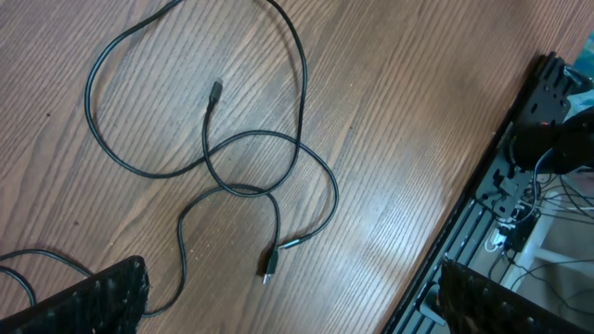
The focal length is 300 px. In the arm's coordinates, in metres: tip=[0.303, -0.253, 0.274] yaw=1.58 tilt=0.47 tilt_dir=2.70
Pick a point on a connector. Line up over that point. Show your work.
Connector: at (273, 259)
Going straight down, the gripper lands at: (247, 186)
Gap right in the picture ≈ 0.031 m
Gap up in the picture ≈ -0.089 m
Picture right, in the arm's axes = (cos(yaw), sin(yaw)) = (cos(1.58), sin(1.58)) = (-0.009, 1.000)
Picture up, in the arm's axes = (-sin(yaw), cos(yaw)) = (-1.000, -0.009)
Move = gap right × picture right + gap up × picture up = 0.031 × (-0.009, 1.000) + (-0.089) × (-1.000, -0.009) = (0.089, 0.032) m
New position = tip + move = (0.303, -0.253) + (0.089, 0.032) = (0.392, -0.221) m
Distance to move = √(0.089² + 0.032²) = 0.095 m
Lined up to begin with (within 0.02 m)? 0.095 ≥ 0.02, so no
